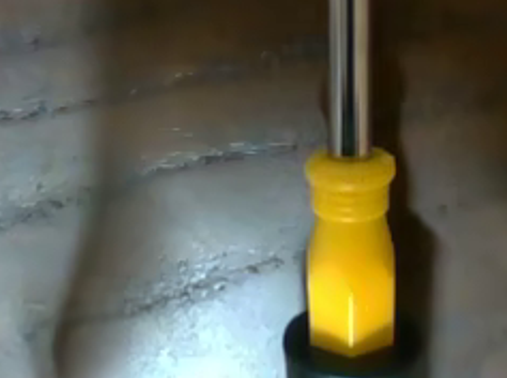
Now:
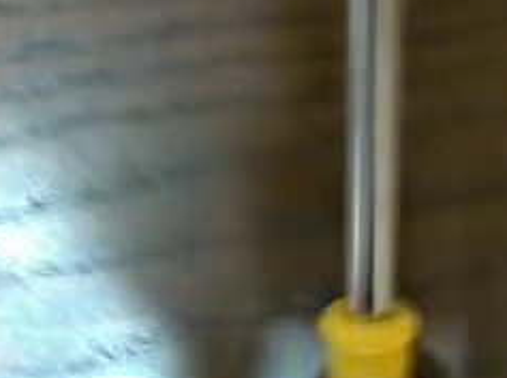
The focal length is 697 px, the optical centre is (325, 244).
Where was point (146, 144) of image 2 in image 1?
out of view
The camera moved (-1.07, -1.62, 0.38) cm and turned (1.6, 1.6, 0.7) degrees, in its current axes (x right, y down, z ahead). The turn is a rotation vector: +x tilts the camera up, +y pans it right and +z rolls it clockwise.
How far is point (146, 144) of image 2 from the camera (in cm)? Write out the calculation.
In image 1: out of view, so can't triangulate
Depth ≈ 7.6 cm
